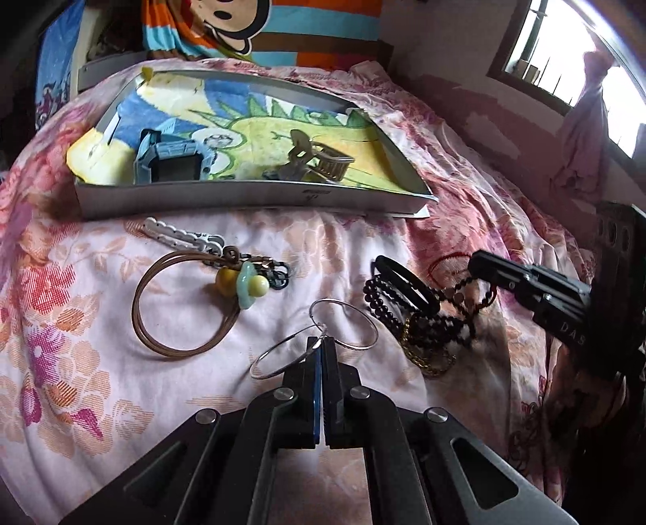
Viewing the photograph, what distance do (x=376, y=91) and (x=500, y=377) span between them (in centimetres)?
145.8

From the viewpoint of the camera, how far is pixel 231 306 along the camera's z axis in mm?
129

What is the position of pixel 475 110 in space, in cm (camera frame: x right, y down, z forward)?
(81.3, -89.0, 87.2)

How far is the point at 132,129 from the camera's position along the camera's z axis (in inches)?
6.09

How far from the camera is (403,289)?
0.18m

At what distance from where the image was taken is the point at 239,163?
0.20 m

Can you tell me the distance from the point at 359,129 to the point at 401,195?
0.587 feet

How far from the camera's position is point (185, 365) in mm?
101

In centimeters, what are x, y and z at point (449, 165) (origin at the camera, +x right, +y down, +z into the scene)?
(29.7, -26.3, 46.3)

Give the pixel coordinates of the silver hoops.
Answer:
(342,323)

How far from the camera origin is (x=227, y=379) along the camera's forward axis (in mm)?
107

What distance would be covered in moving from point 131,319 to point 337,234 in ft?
0.53

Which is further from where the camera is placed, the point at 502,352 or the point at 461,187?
the point at 461,187

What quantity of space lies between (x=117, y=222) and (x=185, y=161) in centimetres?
6.1

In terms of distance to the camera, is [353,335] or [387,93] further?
[387,93]

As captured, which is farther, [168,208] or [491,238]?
[491,238]

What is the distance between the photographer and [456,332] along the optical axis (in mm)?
162

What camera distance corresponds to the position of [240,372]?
0.366 feet
